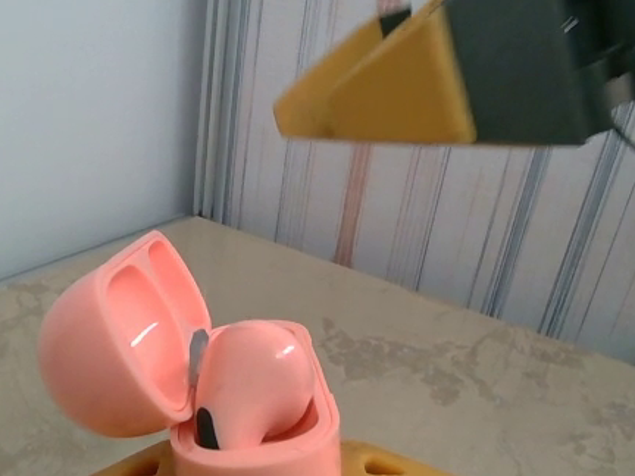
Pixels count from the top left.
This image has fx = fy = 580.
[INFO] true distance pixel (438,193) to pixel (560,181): 14.8 cm.
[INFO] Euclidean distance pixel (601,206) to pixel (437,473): 70.8 cm.
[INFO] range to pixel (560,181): 72.0 cm.
